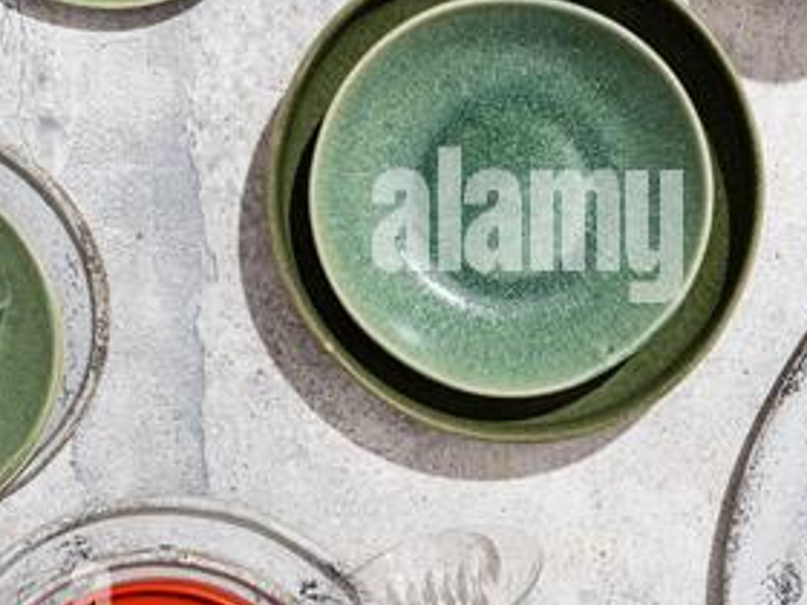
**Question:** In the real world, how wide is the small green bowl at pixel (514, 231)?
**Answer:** It measures about 207 millimetres.

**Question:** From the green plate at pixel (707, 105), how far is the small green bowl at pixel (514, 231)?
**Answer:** Straight line: 120 millimetres.

